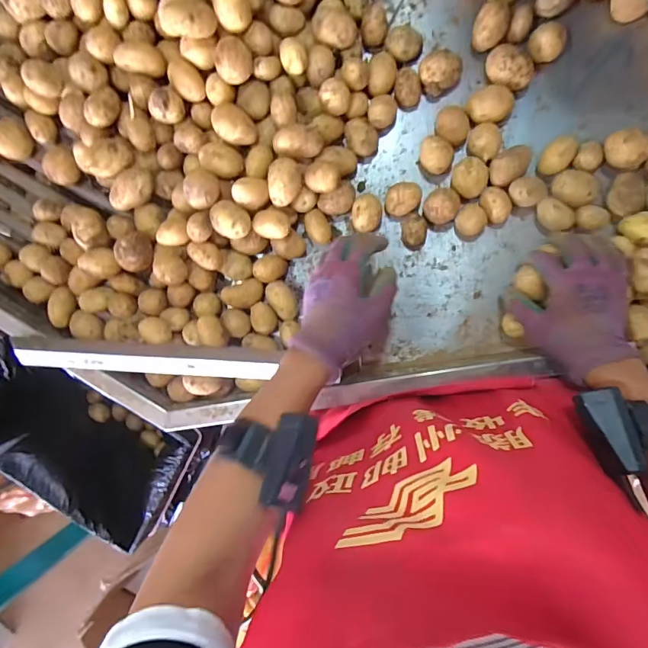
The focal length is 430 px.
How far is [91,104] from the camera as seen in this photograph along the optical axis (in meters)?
0.49

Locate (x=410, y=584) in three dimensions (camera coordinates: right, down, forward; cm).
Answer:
(4.1, 12.2, 20.1)

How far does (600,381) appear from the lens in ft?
1.32

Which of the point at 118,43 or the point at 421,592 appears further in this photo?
the point at 118,43

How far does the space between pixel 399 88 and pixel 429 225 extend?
0.16 metres

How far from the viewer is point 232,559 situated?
1.015 ft

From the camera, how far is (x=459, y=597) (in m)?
0.19

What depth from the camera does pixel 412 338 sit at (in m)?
0.54

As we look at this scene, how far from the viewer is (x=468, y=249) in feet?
1.73

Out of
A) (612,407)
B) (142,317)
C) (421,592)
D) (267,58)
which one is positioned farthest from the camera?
(142,317)

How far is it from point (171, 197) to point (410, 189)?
11.33 inches

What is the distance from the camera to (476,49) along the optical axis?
48.6cm

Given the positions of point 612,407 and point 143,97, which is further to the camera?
point 143,97

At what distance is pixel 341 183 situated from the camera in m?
0.50

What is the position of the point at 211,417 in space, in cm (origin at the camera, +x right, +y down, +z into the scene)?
(-14.2, 11.8, 53.8)

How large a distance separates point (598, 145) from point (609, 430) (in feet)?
1.05

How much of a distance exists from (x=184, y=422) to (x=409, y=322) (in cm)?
31.4

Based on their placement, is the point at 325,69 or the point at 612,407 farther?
the point at 325,69

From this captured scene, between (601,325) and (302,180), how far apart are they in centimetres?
34.8

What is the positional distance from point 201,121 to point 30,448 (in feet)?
2.33

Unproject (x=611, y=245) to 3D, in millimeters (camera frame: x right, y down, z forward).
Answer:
(307, -84, 457)

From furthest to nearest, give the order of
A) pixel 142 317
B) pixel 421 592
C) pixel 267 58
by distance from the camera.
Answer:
1. pixel 142 317
2. pixel 267 58
3. pixel 421 592

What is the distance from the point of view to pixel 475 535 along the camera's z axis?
221 millimetres
